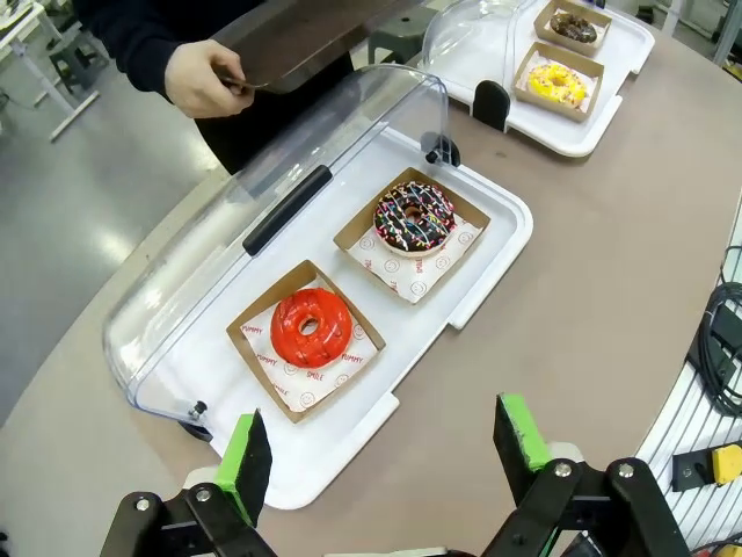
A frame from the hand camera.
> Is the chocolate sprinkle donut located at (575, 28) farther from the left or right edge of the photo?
Left
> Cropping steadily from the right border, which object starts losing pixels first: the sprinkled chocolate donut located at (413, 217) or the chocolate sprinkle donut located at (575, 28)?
The chocolate sprinkle donut
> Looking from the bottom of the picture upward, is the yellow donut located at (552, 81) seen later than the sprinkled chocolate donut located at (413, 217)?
Yes
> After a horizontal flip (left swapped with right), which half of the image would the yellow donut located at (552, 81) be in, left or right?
Left
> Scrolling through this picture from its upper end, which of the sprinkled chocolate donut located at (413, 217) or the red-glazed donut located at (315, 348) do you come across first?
The sprinkled chocolate donut
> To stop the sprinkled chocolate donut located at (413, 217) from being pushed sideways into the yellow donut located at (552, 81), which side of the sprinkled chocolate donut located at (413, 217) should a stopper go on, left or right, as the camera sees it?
Right
